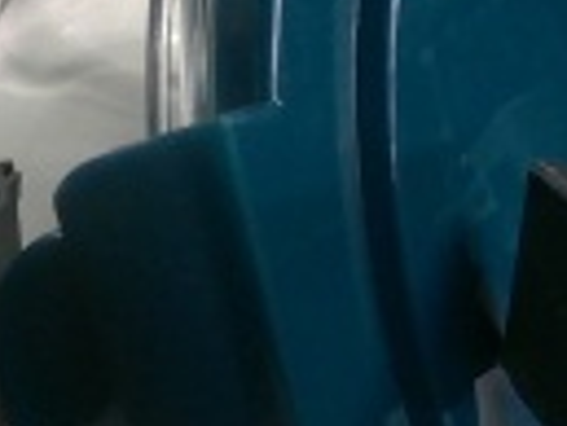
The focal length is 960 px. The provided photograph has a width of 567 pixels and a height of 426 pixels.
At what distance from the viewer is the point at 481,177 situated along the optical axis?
0.137 metres

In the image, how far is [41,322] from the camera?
0.298 ft

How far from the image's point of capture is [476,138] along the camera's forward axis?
0.138 m

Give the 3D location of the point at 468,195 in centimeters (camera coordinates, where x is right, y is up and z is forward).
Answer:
(2.5, 0.2, 13.2)

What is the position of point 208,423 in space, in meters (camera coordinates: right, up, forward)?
(-0.007, -0.021, 0.092)

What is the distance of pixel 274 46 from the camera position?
0.090m

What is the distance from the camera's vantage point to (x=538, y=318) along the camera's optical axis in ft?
0.347

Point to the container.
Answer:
(375,173)

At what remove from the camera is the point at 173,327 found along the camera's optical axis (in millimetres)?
91

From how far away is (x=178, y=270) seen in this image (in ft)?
0.271

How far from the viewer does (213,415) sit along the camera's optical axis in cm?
9.2
